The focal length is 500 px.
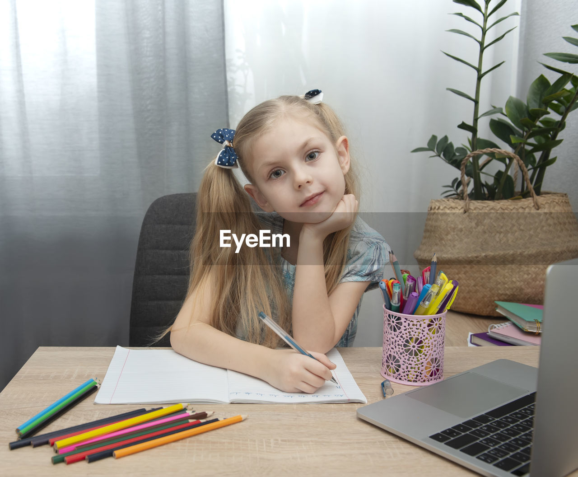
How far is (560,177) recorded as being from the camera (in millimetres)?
1508

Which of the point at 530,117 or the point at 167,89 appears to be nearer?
the point at 530,117

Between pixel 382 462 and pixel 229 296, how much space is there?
53 cm

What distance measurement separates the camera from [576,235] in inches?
51.0

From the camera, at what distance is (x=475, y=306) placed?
131cm

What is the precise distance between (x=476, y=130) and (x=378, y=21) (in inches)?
22.9

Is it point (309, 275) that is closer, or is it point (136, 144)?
point (309, 275)

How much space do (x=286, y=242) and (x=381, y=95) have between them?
0.86 metres

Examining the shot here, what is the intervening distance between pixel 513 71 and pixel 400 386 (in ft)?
4.78

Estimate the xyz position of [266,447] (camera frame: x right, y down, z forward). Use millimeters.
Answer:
(-24, 221, 527)

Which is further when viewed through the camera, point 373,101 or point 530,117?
point 373,101

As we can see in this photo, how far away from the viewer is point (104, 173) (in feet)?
5.29

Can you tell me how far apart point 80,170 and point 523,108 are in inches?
51.9

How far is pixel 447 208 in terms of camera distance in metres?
1.33

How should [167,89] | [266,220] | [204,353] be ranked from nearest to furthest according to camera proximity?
[204,353] → [266,220] → [167,89]

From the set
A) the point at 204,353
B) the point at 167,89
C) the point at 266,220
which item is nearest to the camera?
the point at 204,353

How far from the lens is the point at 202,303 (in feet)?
3.04

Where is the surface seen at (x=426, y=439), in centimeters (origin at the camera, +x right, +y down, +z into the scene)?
(15, 21, 53)

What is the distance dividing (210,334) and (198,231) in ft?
0.89

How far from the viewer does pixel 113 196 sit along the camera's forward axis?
163 cm

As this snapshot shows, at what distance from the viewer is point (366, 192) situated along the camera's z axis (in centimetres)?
170

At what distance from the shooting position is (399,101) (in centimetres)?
172

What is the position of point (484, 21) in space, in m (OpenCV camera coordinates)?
(0.54, -0.60, 1.38)
